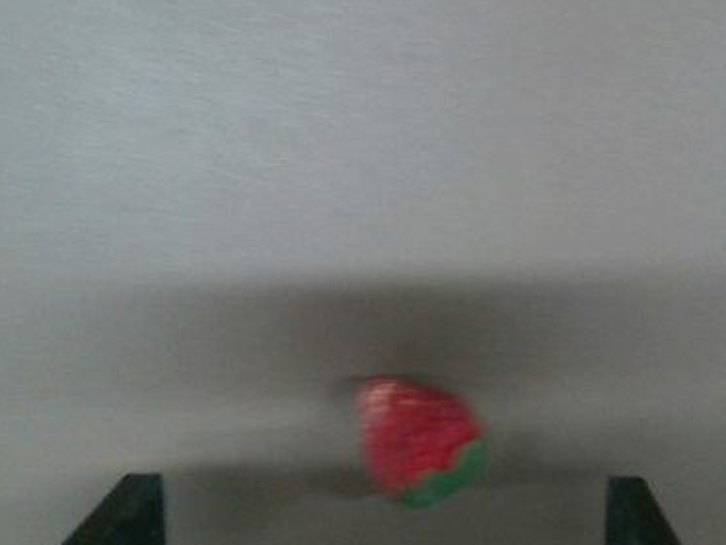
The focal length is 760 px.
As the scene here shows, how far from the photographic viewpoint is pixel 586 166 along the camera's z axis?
21.7 cm

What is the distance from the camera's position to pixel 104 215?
8.37 inches

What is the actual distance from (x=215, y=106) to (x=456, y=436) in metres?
0.111

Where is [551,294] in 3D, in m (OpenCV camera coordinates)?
(0.056, 0.007, 0.220)

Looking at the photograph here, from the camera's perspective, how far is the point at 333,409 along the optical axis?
8.67 inches

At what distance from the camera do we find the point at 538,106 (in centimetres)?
21.5

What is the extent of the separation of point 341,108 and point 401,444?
0.307 feet

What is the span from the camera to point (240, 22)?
209mm

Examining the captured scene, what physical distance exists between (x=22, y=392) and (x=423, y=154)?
127 mm

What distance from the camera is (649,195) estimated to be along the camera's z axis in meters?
0.219

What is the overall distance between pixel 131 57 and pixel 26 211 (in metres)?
0.050

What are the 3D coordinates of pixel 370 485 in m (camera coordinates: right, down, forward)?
(0.003, 0.061, 0.223)

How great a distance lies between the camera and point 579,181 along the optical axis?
0.217 meters

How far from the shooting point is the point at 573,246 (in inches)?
8.63

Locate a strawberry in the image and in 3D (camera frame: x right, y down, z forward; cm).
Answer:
[421,442], at (1.5, 4.4, 19.9)
